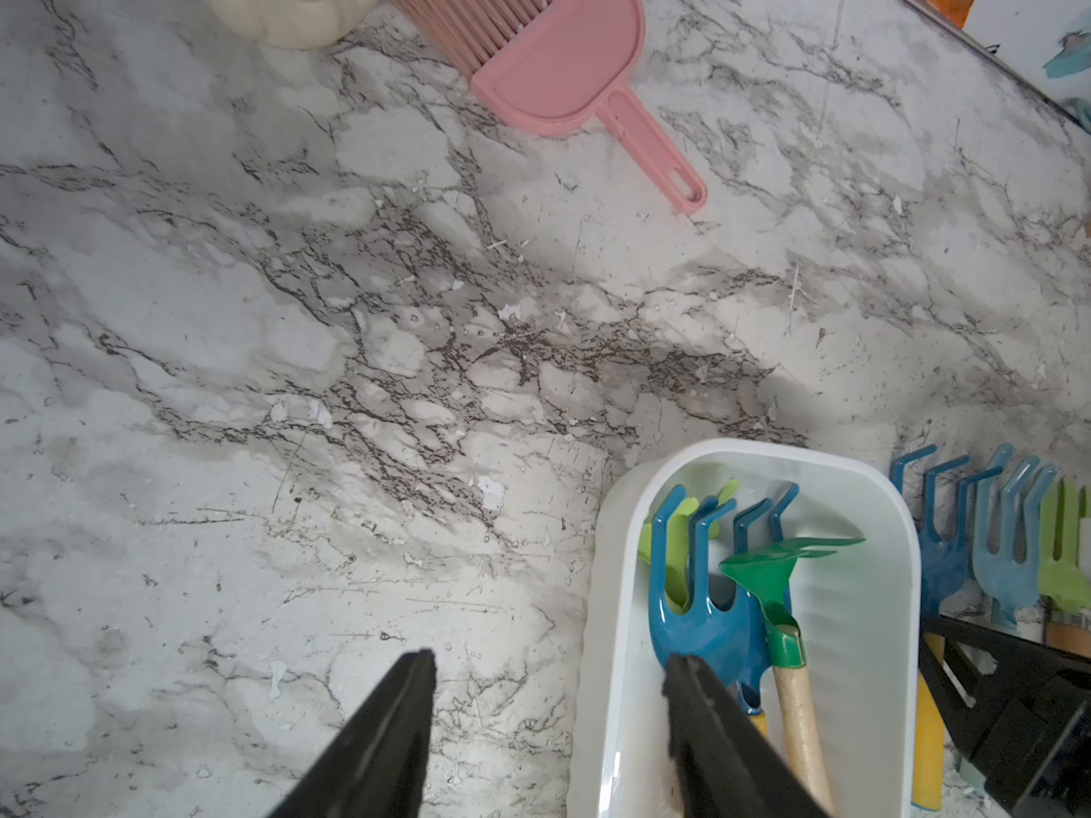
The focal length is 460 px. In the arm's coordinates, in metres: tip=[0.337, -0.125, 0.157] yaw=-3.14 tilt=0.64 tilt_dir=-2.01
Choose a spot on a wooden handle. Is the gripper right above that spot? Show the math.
Wooden handle: at (789, 677)
Where the gripper would land: (461, 552)
Offset right in the image ≈ 0.165 m
Offset up in the image ≈ -0.062 m
Image right, in the arm's axes = (cos(yaw), sin(yaw)) = (cos(-3.14), sin(-3.14)) = (-1.000, -0.002)
Image up, in the arm's axes = (-sin(yaw), cos(yaw)) = (0.002, -1.000)
Move = offset right × image right + offset up × image up = 0.165 × (-1.000, -0.002) + (-0.062) × (0.002, -1.000) = (-0.165, 0.062) m
New position = tip + move = (0.337, -0.125) + (-0.165, 0.062) = (0.172, -0.063) m
Length of the move = √((-0.165)² + 0.062²) = 0.176 m
Lined up (within 0.02 m)? 0.176 ≥ 0.02, so no
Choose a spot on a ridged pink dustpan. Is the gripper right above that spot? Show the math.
Ridged pink dustpan: at (544, 58)
Where the gripper would land: (461, 552)
Offset right in the image ≈ 0.038 m
Offset up in the image ≈ 0.247 m
Image right, in the arm's axes = (cos(yaw), sin(yaw)) = (cos(-3.14), sin(-3.14)) = (-1.000, -0.002)
Image up, in the arm's axes = (-sin(yaw), cos(yaw)) = (0.002, -1.000)
Move = offset right × image right + offset up × image up = 0.038 × (-1.000, -0.002) + 0.247 × (0.002, -1.000) = (-0.038, -0.247) m
New position = tip + move = (0.337, -0.125) + (-0.038, -0.247) = (0.299, -0.372) m
Length of the move = √((-0.038)² + (-0.247)²) = 0.250 m
Lined up (within 0.02 m)? 0.250 ≥ 0.02, so no
